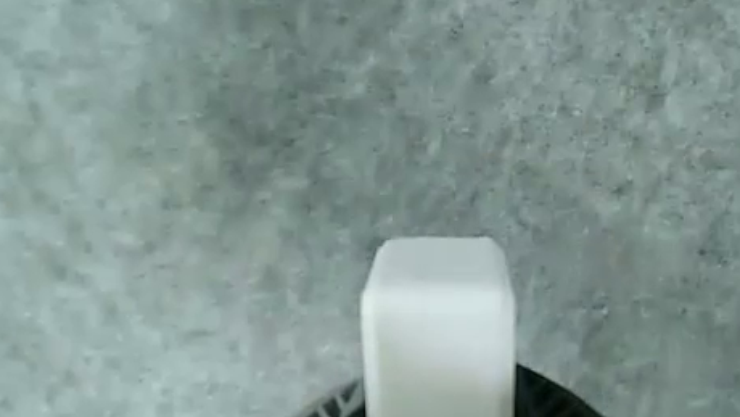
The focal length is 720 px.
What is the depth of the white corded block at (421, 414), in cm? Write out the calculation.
True size ~ 2.3 cm
Endpoints: (365, 414), (512, 414)
Size in pixels = 512 - 365 = 147 px
Depth = focal length * true size / size in pixels = 720 * 2.3 / 147 = 11.3 cm
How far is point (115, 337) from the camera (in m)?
0.206
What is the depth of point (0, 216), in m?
0.204
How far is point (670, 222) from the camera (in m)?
0.171
